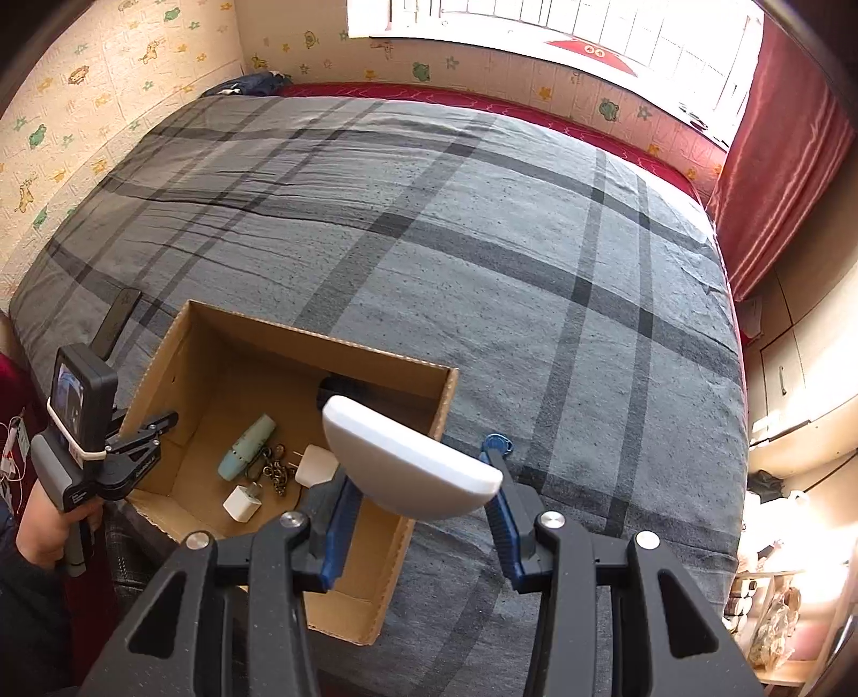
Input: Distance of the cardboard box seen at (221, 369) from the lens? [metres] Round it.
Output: Around 0.37 metres.
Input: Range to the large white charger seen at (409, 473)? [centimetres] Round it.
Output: Roughly 7 centimetres from the viewpoint.
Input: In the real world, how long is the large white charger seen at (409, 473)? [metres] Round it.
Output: Maybe 0.04 metres.
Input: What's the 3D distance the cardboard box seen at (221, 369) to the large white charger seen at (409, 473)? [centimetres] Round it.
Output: It comes to 39 centimetres.
